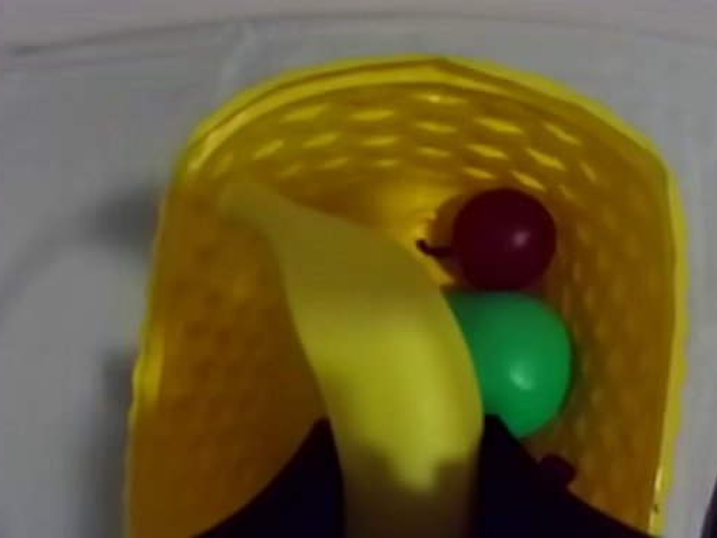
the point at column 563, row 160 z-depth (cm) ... 23.2
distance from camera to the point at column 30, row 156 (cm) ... 35.4
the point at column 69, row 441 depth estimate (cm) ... 31.3
